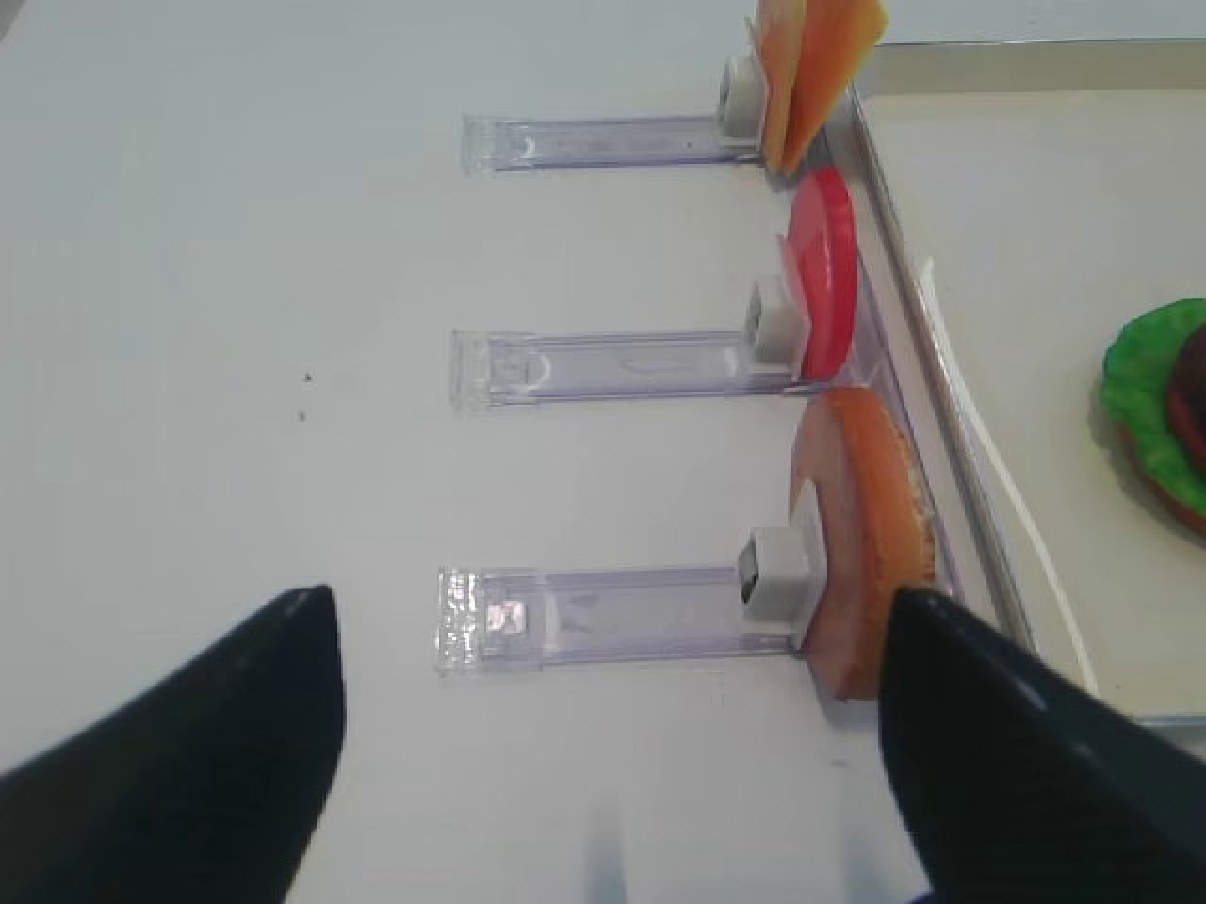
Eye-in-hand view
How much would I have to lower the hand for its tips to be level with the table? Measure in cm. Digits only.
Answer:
19.9
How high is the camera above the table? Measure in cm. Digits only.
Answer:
31.4
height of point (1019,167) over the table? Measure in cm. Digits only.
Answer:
0.0
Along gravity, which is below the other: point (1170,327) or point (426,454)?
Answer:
point (426,454)
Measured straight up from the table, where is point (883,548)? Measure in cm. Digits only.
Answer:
9.2
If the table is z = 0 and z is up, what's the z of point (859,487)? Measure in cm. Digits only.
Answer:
9.2
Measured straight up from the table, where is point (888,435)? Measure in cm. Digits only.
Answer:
9.5
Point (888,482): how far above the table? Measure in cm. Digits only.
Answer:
9.6
